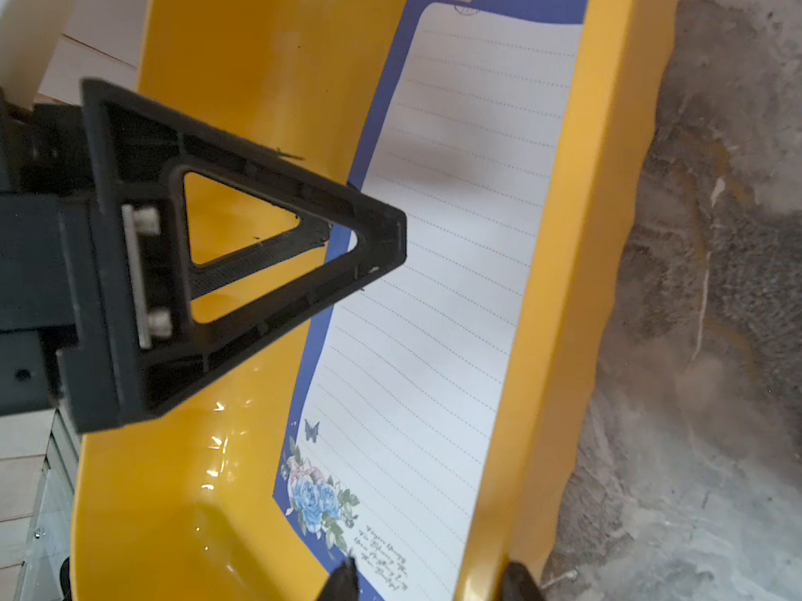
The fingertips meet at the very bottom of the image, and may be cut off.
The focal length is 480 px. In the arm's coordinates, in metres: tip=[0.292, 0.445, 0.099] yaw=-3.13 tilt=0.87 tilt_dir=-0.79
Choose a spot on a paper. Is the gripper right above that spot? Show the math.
Paper: at (403, 368)
Where the gripper would land: (458, 581)
Error right in the picture ≈ -0.073 m
Error up in the picture ≈ 0.043 m
Picture right, in the arm's axes = (cos(yaw), sin(yaw)) = (cos(-3.13), sin(-3.13)) = (-1.000, -0.012)
Picture up, in the arm's axes = (-sin(yaw), cos(yaw)) = (0.012, -1.000)
Move = error right × picture right + error up × picture up = -0.073 × (-1.000, -0.012) + 0.043 × (0.012, -1.000) = (0.074, -0.042) m
Target = tip + move = (0.292, 0.445) + (0.074, -0.042) = (0.366, 0.403) m
Length of the move = √(0.074² + (-0.042)²) = 0.085 m
Lined up (within 0.02 m)? 0.085 ≥ 0.02, so no
